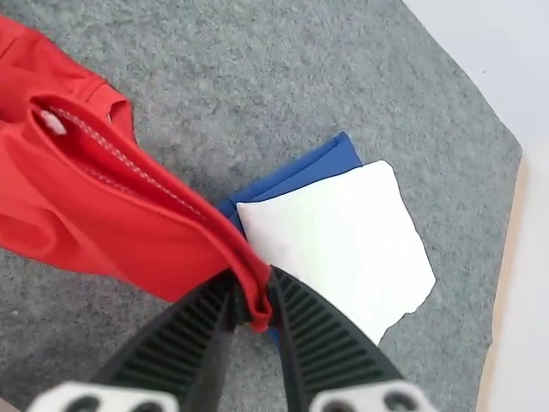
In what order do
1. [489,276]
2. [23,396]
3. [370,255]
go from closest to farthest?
[23,396] < [370,255] < [489,276]

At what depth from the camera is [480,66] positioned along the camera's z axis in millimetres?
433

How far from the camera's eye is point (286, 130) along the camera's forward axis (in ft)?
0.963

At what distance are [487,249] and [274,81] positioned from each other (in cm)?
29.6

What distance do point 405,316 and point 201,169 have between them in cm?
22.3

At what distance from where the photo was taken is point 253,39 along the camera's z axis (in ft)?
0.944

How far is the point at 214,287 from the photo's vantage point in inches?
4.70

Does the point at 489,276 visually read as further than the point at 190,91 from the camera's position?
Yes

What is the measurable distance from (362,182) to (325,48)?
11.8 centimetres

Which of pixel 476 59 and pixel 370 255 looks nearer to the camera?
pixel 370 255

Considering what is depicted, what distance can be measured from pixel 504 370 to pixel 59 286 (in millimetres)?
415

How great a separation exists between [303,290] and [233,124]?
0.581 ft

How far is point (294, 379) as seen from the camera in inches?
3.40

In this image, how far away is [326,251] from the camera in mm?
269

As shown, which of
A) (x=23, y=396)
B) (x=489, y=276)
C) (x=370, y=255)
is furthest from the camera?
(x=489, y=276)

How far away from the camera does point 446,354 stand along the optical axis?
36.7 centimetres

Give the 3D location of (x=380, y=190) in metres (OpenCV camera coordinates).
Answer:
(0.084, -0.010, 0.301)

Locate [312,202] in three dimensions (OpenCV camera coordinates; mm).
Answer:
(28, 0, 270)

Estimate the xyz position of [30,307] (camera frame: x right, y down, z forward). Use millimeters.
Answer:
(-138, 60, 224)

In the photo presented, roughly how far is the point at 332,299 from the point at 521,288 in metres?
0.279

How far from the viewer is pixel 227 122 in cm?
26.8

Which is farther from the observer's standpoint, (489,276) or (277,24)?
(489,276)

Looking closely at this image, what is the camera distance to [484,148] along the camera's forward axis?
437mm
